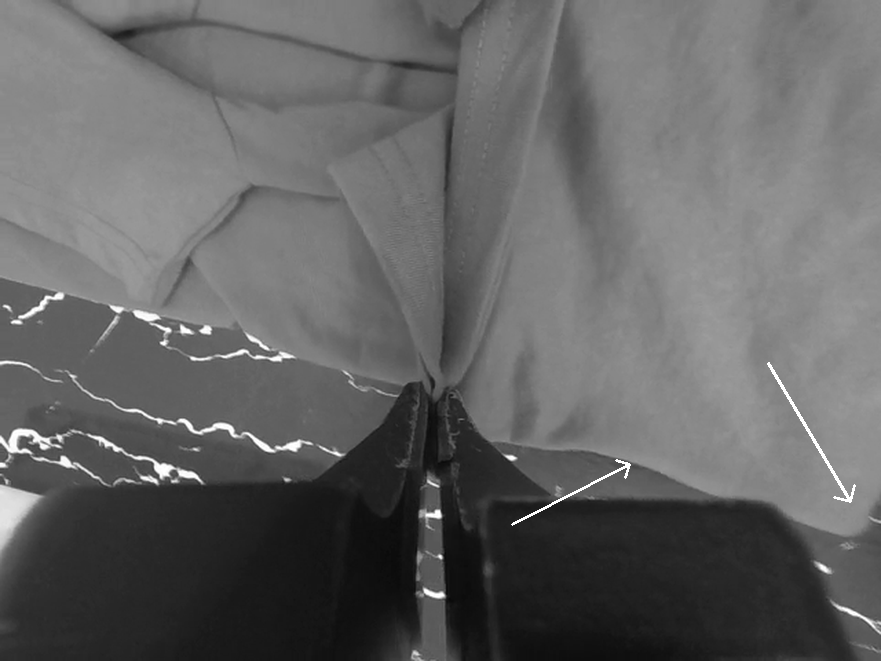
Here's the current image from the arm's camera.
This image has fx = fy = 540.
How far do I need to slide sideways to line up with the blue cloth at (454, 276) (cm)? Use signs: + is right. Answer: 0.5
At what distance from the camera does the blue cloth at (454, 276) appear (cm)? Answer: 15.2
